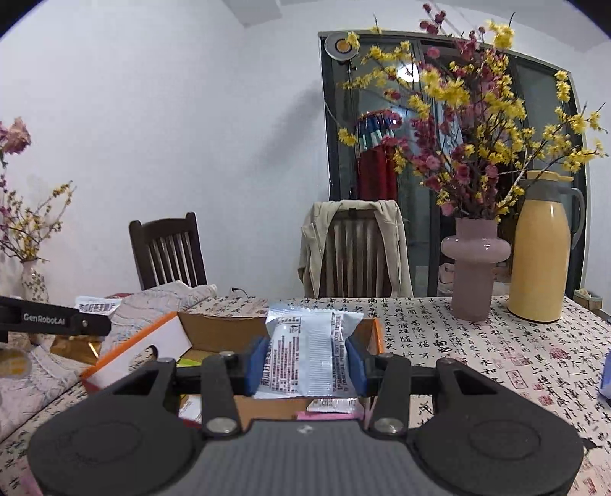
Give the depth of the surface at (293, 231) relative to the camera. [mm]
Approx. 1950 millimeters.
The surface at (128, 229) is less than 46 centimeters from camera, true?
Nope.
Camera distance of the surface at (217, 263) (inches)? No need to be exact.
Approx. 61 inches.
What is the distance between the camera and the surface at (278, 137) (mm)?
Approx. 1804 millimeters.
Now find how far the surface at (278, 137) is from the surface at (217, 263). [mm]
Approx. 973 millimeters.
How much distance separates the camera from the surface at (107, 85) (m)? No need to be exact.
Approx. 0.64 meters.
